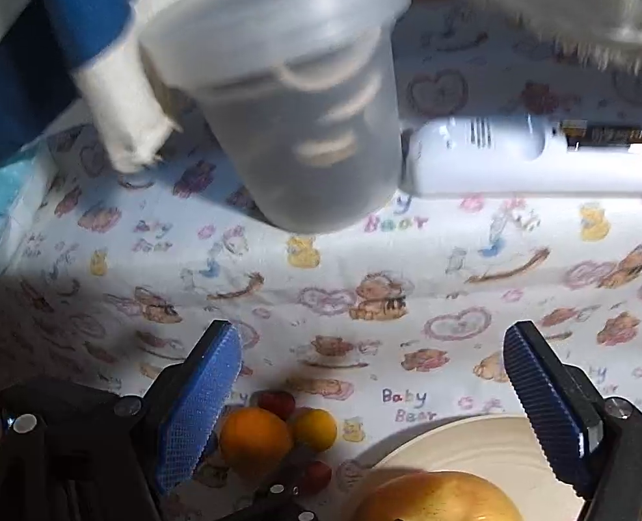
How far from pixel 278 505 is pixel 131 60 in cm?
19.5

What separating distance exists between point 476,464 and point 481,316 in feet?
0.318

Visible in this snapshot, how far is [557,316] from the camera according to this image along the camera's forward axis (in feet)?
0.642

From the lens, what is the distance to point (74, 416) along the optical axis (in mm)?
76

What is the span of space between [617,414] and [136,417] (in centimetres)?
10.5

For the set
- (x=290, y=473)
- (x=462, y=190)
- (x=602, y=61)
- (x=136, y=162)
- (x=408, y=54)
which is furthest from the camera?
(x=408, y=54)

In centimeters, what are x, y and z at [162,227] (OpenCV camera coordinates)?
(-9.1, -1.7, 21.5)

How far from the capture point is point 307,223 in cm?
17.8

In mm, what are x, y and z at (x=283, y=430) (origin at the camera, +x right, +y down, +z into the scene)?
(-26, 108, 237)

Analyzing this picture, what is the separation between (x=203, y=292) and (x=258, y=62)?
13.0 cm

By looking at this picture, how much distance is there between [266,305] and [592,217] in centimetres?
16.4

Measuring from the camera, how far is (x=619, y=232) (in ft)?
0.469

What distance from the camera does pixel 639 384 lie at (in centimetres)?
20.4

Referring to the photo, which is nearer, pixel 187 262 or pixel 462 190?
pixel 462 190

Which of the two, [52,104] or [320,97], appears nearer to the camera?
[320,97]

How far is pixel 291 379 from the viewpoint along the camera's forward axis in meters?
0.269

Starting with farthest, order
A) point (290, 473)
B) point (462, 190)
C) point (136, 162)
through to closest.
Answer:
point (290, 473), point (462, 190), point (136, 162)

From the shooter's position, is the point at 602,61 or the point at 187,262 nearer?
the point at 602,61

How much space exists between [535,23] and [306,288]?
0.152 meters

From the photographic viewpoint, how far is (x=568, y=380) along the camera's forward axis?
0.080 m

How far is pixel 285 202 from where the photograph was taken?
0.172 metres

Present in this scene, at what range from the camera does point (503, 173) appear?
154mm

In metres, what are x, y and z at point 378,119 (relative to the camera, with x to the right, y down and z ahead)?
(0.022, -0.054, 0.147)
